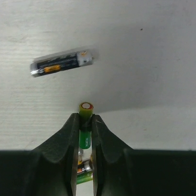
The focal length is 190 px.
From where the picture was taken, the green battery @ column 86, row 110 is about 138 mm away.
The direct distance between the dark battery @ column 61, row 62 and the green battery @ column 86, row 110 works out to 39 mm.
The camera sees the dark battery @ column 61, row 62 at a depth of 122 mm.
